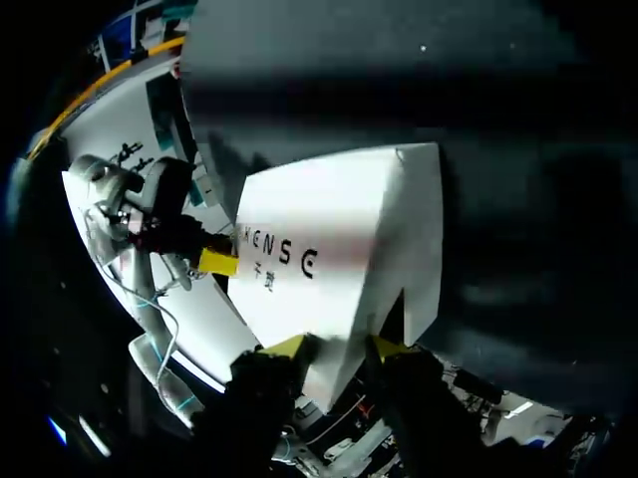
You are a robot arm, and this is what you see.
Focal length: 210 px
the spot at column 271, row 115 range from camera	18.0 cm.
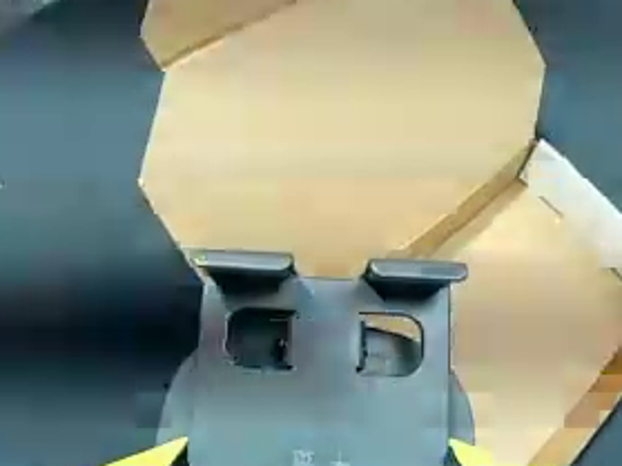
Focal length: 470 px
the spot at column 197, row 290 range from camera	27.0 cm.
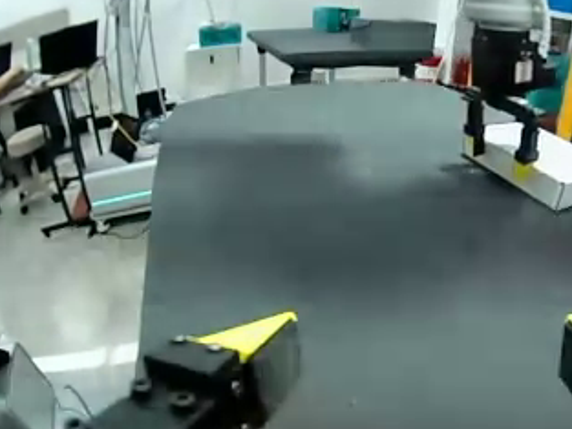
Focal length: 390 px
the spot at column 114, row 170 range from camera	169.9 cm.
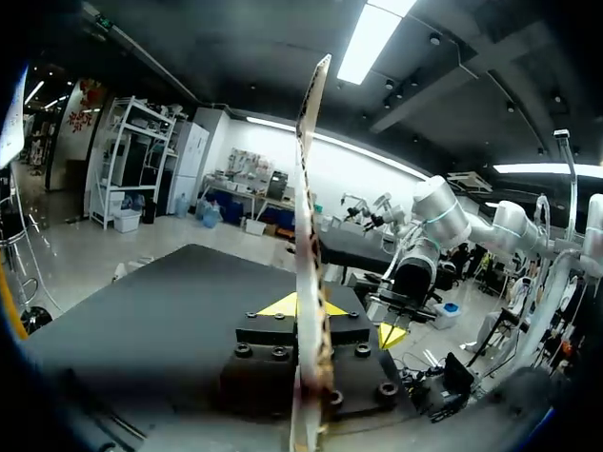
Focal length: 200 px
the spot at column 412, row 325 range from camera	186.5 cm.
